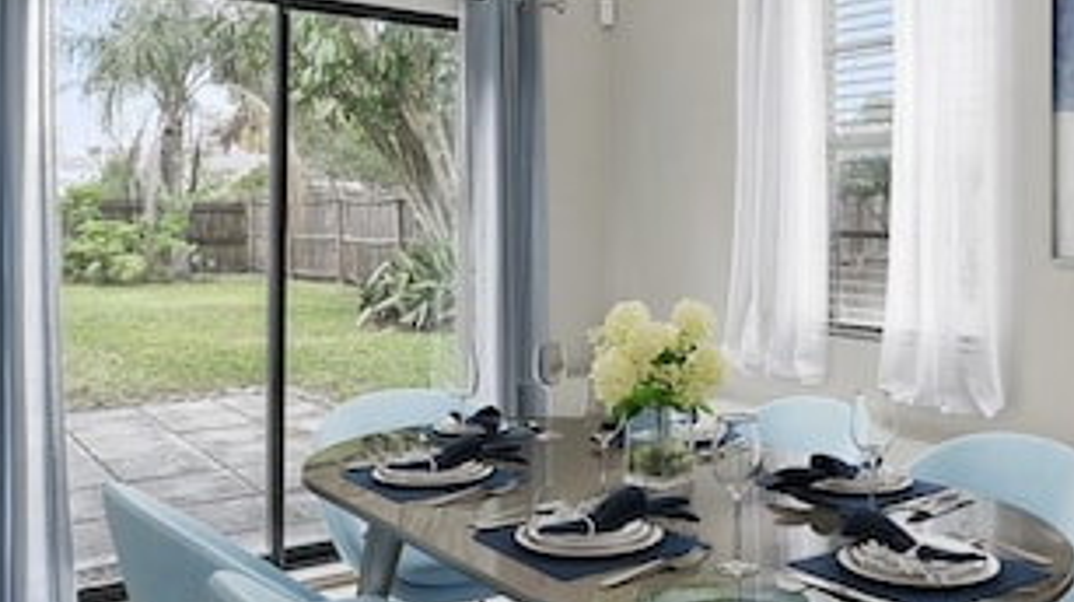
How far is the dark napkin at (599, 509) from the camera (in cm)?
201.6
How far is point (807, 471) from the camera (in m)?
2.428
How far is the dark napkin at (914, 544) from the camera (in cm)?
189.6
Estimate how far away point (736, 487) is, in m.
2.357
